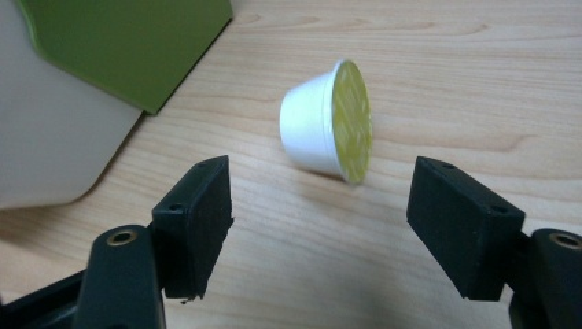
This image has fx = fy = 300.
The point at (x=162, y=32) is 3.5 centimeters above the table.
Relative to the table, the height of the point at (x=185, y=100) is 0.0 centimeters.
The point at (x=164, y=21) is 3.9 centimeters above the table.
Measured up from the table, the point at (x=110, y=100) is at 2.8 centimeters.
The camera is 12.4 centimeters above the table.
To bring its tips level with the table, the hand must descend 2.9 centimeters.
